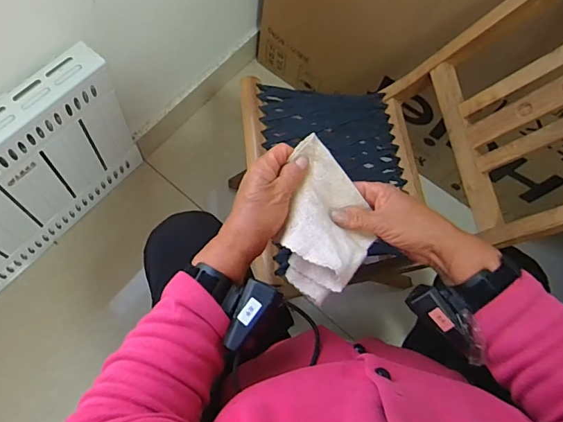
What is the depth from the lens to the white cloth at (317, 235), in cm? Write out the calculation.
Opposite edges: (315, 134), (315, 304)
Physical size across the line of sight ≈ 17.7 cm
Size in the image = 304 − 134 = 170 px
Focal length ≈ 440 px
Depth = focal length × physical size ÷ size in the image = 440 × 17.7 ÷ 170 = 45.8 cm
